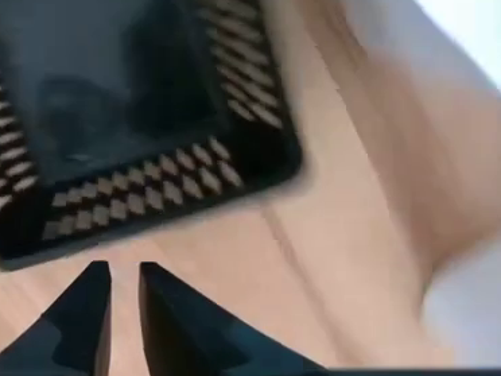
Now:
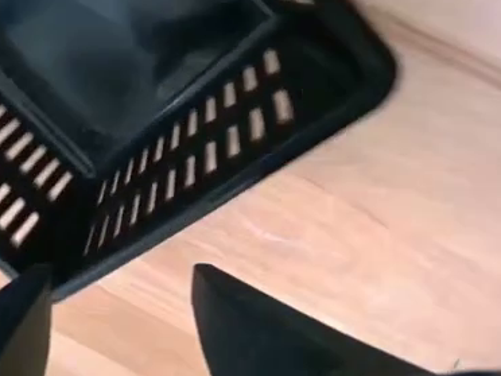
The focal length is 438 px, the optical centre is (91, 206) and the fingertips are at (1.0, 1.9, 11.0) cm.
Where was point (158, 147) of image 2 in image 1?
[114, 178]
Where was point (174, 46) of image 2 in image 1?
[148, 118]
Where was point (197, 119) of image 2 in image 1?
[152, 166]
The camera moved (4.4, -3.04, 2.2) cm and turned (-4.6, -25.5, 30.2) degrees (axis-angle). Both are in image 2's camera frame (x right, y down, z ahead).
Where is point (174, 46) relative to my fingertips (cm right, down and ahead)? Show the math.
Same point in image 1: (148, 118)
Lens distortion: small
Without the rotation = (148, 118) rotated by (4.6, 25.5, -30.2) degrees = (291, -10)
Parallax in x = 291 − 174 = 117 px
Pixels from centre = 291 − 91 = 200 px
Depth = (focal length × move right − pixels from centre × move ahead) ÷ parallax = (438 × 4.4 − 200 × 2.2) ÷ 117 = (1927.2 − 440) ÷ 117 = 1487.2 ÷ 117 = 12.7 cm
Right of the camera = (x − centre x) × depth ÷ focal length = (174 − 91) × 12.7 ÷ 438 = 2.4 cm
Down from the camera = (y − centre y) × depth ÷ focal length = (46 − 206) × 12.7 ÷ 438 = -4.6 cm
From the fingertips = (right, down, depth) − fingertips = (2.4, -4.6, 12.7) − (1.0, 1.9, 11.0) = (1.4, -6.5, 1.7) cm
Between the fingers? no
